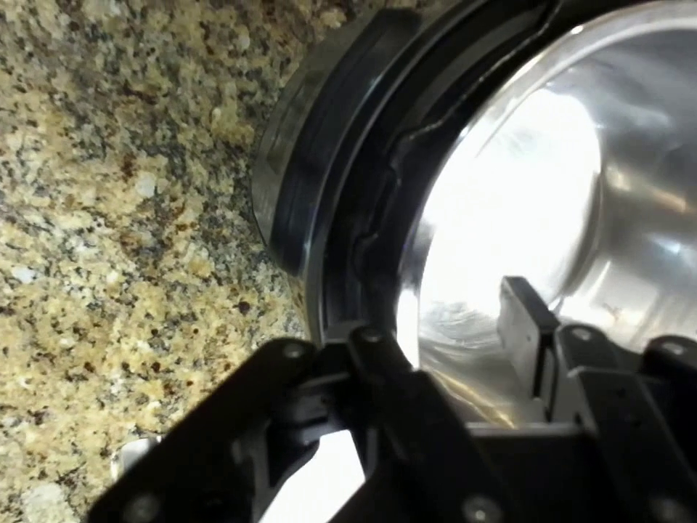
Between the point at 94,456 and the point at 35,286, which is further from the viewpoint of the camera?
the point at 94,456

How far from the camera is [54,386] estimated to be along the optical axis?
0.359 m

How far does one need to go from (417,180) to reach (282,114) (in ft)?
0.365

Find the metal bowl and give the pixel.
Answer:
(642, 211)

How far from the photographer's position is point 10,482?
1.211 feet

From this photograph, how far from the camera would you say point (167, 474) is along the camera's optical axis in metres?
0.084

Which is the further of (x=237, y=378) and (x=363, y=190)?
(x=363, y=190)

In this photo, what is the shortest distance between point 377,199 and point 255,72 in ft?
0.674

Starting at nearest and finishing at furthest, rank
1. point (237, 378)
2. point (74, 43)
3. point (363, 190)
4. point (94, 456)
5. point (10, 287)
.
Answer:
point (237, 378)
point (363, 190)
point (74, 43)
point (10, 287)
point (94, 456)

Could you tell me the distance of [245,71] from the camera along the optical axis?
0.333 m

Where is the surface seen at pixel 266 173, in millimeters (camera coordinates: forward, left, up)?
(242, 37, 40)

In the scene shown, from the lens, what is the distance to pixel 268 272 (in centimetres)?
37.4

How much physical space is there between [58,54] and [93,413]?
233mm

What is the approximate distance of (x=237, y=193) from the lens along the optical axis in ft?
1.159

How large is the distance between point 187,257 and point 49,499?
203 millimetres

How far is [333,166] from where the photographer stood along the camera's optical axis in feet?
0.574

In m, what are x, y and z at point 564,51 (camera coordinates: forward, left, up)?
(0.154, -0.063, 0.061)

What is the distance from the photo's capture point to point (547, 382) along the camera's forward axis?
0.448ft
